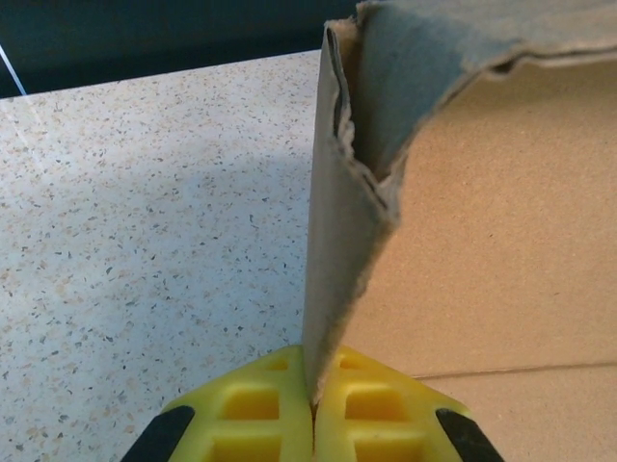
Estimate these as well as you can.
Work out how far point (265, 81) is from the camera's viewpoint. 0.336 m
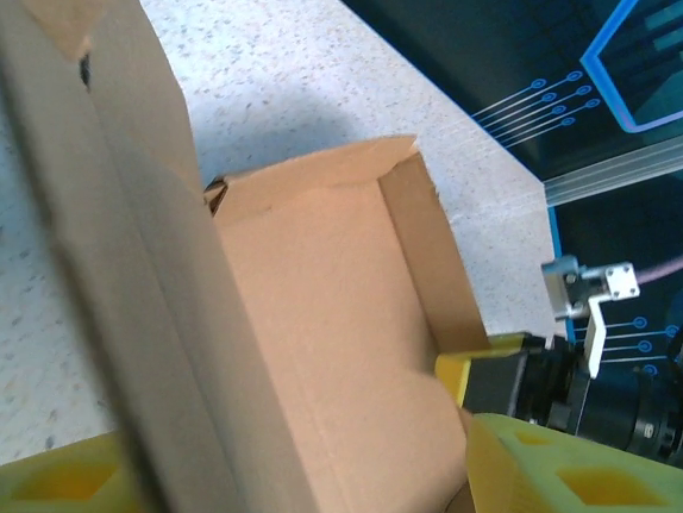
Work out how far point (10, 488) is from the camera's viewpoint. 0.061 m
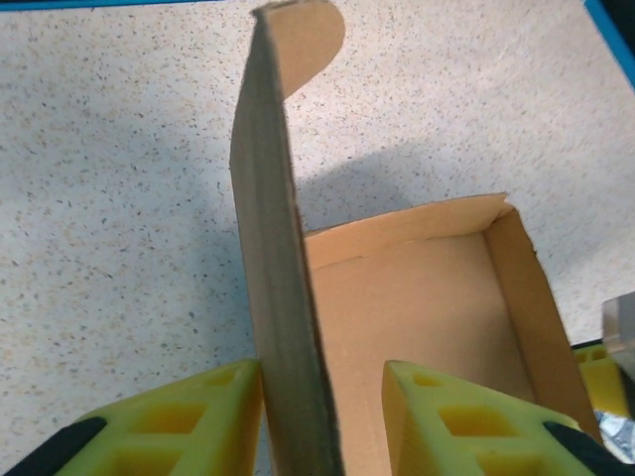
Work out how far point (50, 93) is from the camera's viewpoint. 0.285 m
